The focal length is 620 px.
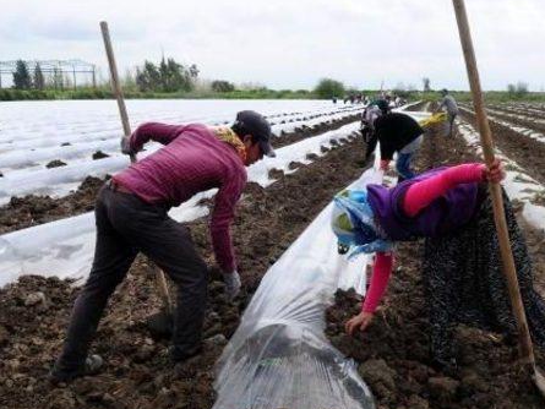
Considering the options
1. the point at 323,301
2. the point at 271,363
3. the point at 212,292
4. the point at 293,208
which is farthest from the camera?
the point at 293,208

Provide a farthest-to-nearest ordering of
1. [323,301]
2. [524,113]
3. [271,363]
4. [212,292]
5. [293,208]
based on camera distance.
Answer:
[524,113] → [293,208] → [212,292] → [323,301] → [271,363]

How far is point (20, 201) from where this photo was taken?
6.68 metres

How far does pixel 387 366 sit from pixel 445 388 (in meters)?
0.28

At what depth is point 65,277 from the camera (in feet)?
15.6

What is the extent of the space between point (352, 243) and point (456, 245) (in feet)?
1.62

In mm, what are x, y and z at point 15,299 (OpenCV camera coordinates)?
(-1707, 631, 4181)

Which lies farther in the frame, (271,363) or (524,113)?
(524,113)

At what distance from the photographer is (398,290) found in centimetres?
421

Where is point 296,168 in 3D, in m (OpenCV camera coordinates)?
(0.40, -0.59, 10.17)

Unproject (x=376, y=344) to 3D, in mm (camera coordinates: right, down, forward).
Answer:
(522, 703, 3093)

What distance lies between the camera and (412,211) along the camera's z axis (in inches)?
103

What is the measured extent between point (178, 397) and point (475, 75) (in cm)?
188

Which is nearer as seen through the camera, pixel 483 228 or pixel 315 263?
pixel 483 228

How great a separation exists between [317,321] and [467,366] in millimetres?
779

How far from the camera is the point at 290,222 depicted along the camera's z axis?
6.67 meters

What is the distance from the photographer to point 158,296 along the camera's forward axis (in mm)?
4331

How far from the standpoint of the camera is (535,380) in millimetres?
2843

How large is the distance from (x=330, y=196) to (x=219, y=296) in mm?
4284

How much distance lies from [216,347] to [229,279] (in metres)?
0.37

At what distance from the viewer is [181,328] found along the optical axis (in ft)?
10.0

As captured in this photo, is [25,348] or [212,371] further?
[25,348]

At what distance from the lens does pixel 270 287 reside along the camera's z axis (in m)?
3.47
